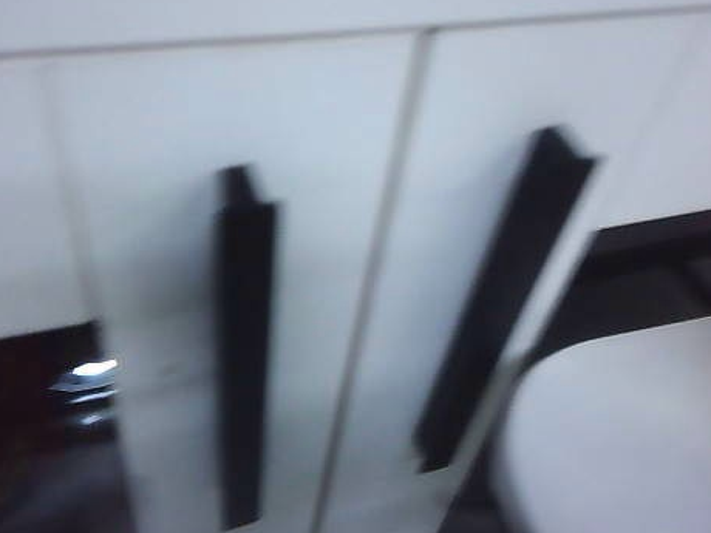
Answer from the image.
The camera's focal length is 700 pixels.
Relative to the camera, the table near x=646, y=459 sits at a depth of 20 cm.
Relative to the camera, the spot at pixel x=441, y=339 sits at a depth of 21 cm.
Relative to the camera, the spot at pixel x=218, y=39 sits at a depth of 11 cm.
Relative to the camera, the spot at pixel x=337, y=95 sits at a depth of 13 cm.
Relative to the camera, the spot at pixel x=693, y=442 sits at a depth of 21 cm.
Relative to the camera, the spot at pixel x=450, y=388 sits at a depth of 21 cm.
